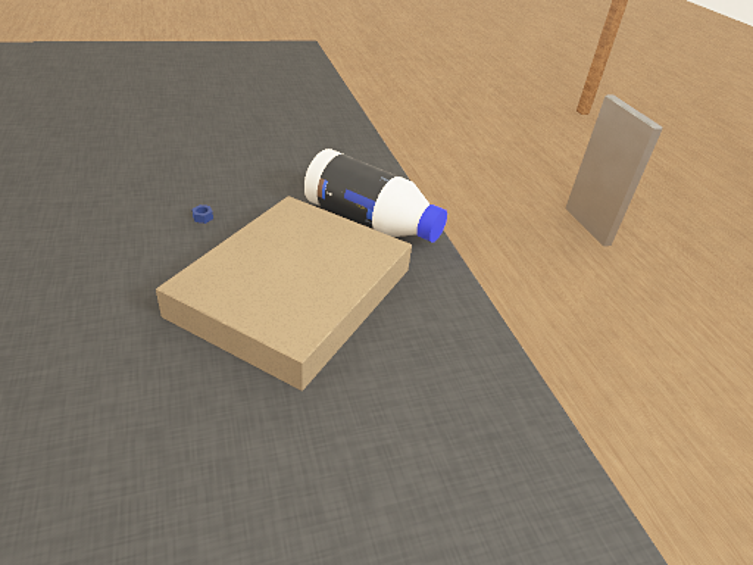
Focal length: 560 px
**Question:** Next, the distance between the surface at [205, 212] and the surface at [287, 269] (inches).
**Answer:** ~5.5in

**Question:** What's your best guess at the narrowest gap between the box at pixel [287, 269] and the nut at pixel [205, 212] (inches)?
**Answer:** ~2.2in

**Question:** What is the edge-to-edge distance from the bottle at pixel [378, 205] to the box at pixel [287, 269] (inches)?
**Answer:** ~0.6in

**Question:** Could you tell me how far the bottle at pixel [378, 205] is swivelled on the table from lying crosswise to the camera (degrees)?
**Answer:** ~34°

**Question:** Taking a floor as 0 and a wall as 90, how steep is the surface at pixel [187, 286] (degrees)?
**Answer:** ~0°

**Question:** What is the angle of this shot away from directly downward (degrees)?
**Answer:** ~50°

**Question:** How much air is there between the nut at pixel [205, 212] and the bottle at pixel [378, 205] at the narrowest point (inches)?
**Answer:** ~3.3in

